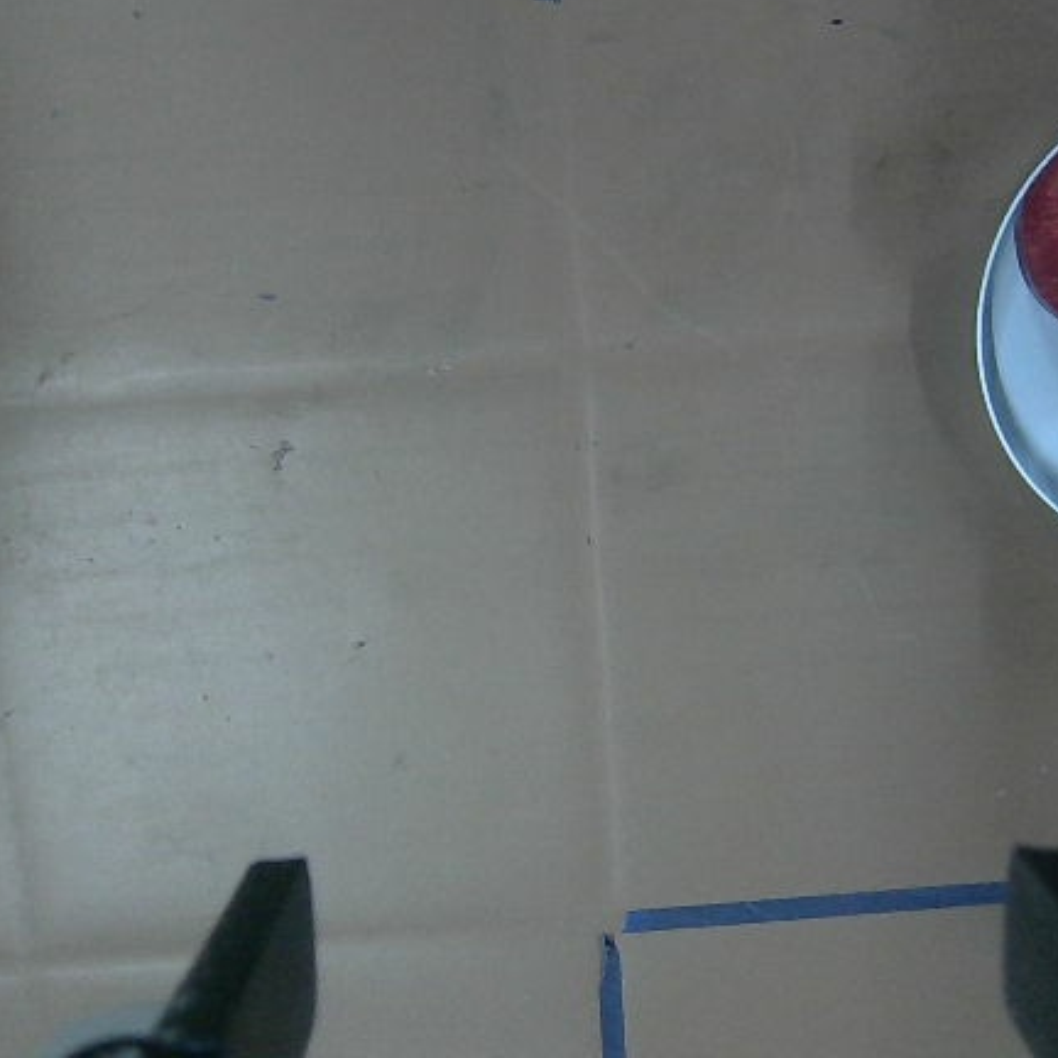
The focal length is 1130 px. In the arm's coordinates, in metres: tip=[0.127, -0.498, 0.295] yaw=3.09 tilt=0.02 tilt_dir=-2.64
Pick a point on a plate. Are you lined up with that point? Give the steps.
Plate: at (1056, 383)
Spot straight below the gripper: (592, 553)
Gap right in the picture ≈ 0.183 m
Gap up in the picture ≈ 0.066 m
Picture right, in the arm's axes = (cos(yaw), sin(yaw)) = (cos(3.09), sin(3.09)) = (-0.999, 0.052)
Picture up, in the arm's axes = (-sin(yaw), cos(yaw)) = (-0.052, -0.999)
Move = gap right * picture right + gap up * picture up = 0.183 * (-0.999, 0.052) + 0.066 * (-0.052, -0.999) = (-0.186, -0.056) m
New position = tip + move = (0.127, -0.498) + (-0.186, -0.056) = (-0.059, -0.554) m
Distance to move = sqrt((-0.186)^2 + (-0.056)^2) = 0.194 m
Lined up (within 0.02 m)? 0.194 >= 0.02, so no
